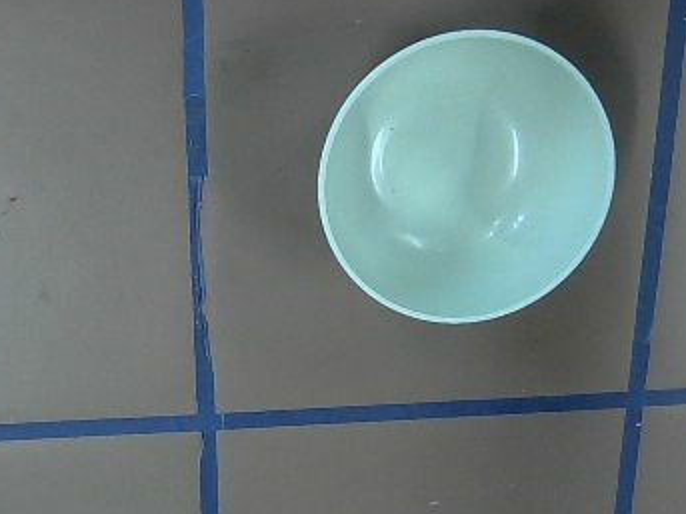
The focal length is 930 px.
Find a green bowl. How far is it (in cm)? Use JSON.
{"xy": [467, 169], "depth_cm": 46.9}
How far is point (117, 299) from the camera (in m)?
0.489
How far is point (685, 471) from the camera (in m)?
0.538
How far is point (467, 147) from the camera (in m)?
0.466
